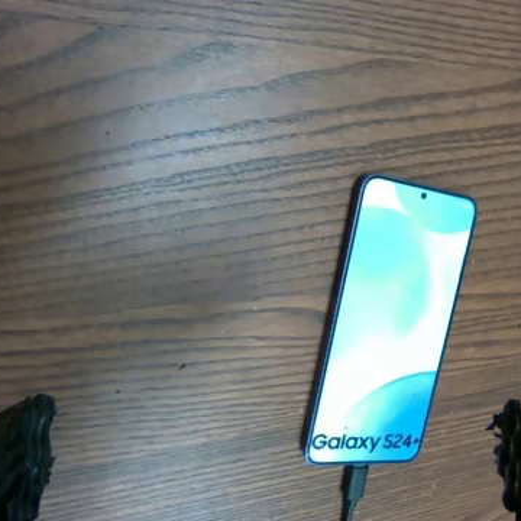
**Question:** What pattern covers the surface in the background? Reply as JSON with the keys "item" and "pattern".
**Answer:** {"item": "surface", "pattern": "wood grain"}

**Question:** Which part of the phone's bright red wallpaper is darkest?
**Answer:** The wallpaper isn't red; it is white with shades of blue and turquoise.

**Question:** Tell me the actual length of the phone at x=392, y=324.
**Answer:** About 157 mm

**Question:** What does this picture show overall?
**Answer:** A smartphone with a lit screen lies on a brown wood-grain surface with a cable plugged into it, and dark gripper tips show at the lower left and right edges.

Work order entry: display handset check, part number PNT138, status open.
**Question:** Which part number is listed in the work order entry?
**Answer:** The listed part number is PNT138.

